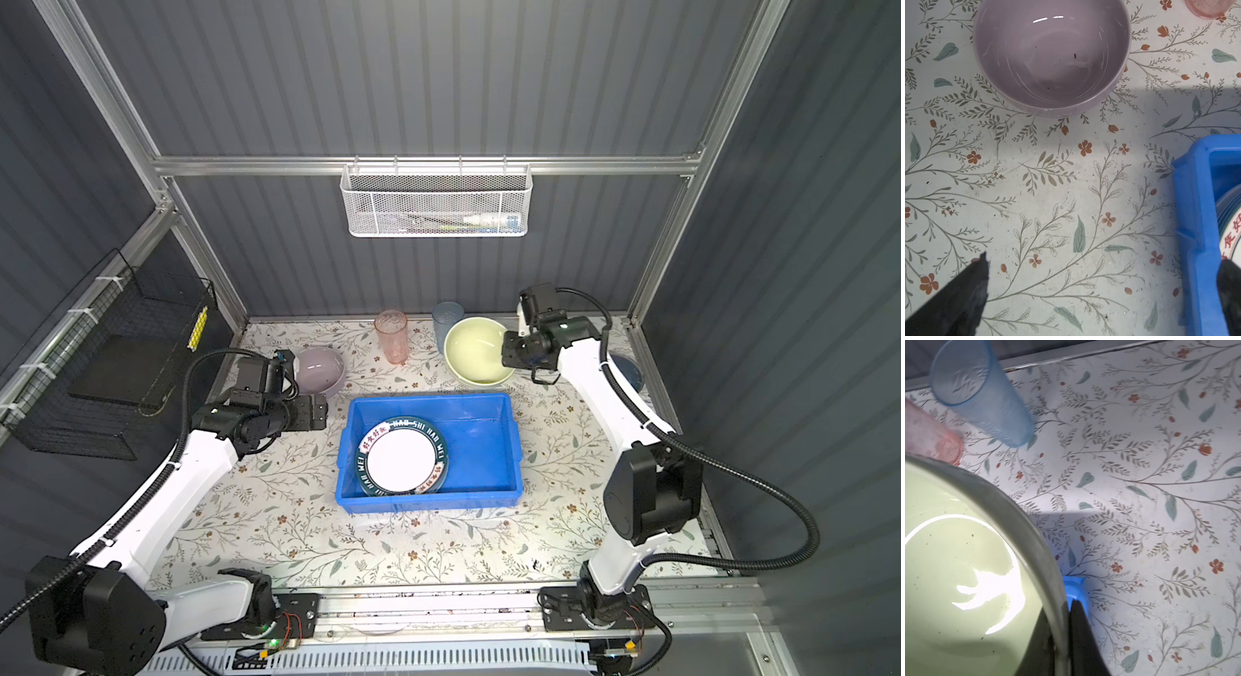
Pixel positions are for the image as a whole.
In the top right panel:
pre-approach gripper alignment for the lilac bowl seen at (x=1050, y=35) ... Left by 6 centimeters, up by 6 centimeters.
TCP advance needed to reach the lilac bowl seen at (x=1050, y=35) ... 26 centimeters.
